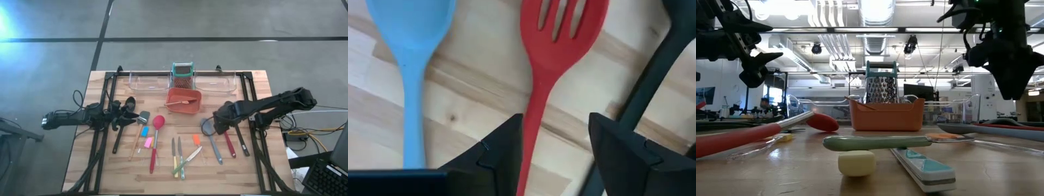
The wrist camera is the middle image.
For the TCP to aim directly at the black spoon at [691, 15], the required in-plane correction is 91 mm to the right and 50 mm up.
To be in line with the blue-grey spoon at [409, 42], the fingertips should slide 99 mm to the left.
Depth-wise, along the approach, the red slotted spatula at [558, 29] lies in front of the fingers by 72 mm.
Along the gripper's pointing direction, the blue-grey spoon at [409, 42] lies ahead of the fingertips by 50 mm.
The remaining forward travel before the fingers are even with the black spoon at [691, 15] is 58 mm.
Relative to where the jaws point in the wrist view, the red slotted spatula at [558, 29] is 39 mm up.
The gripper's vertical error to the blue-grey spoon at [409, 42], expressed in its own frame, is 33 mm up.
